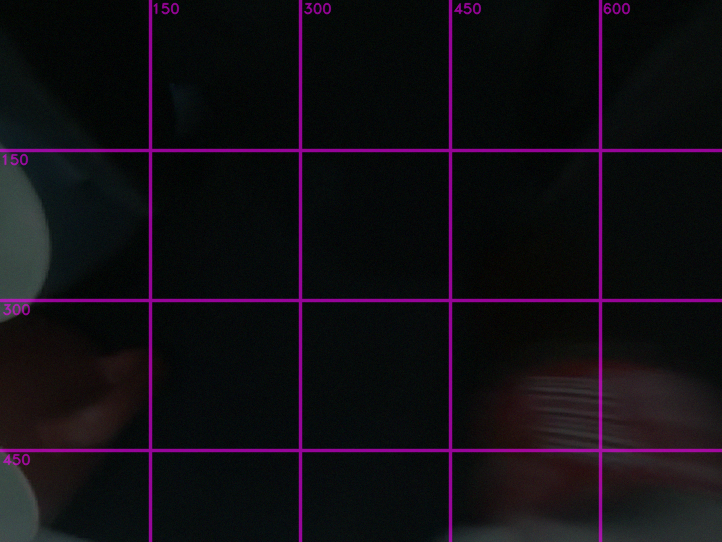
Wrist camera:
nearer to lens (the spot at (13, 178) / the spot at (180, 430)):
The spot at (13, 178)
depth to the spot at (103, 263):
287 millimetres
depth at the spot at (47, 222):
218 millimetres
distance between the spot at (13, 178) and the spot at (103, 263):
84 millimetres
